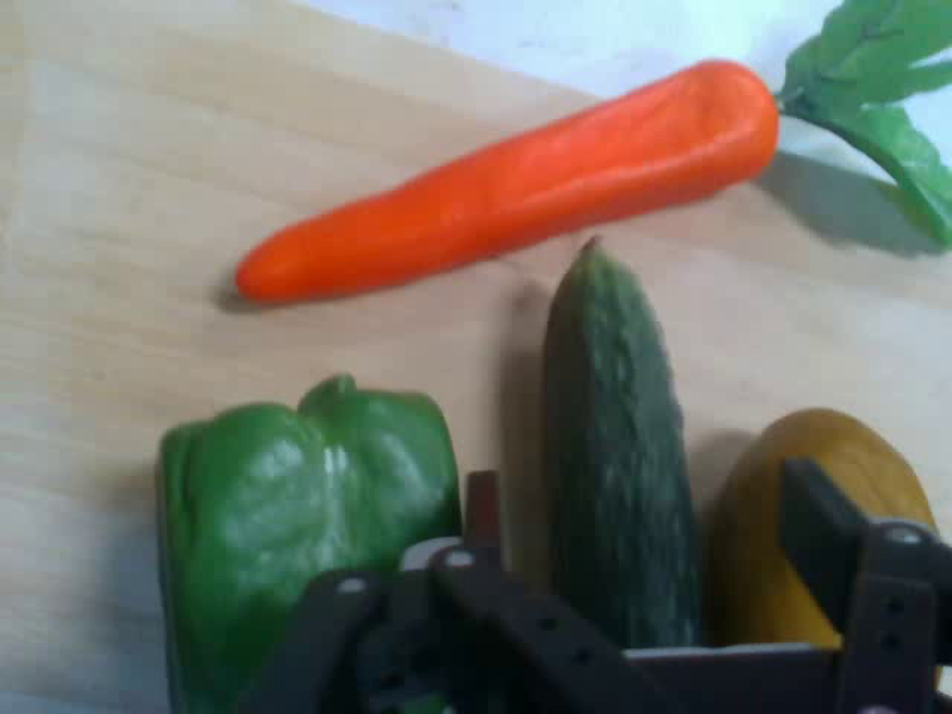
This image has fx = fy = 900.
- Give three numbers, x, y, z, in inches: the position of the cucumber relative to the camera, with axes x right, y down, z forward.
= (1.3, 1.6, 8.1)
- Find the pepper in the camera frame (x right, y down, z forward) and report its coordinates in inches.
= (-1.6, 1.1, 7.1)
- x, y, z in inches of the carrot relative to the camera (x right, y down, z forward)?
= (2.5, -2.6, 10.7)
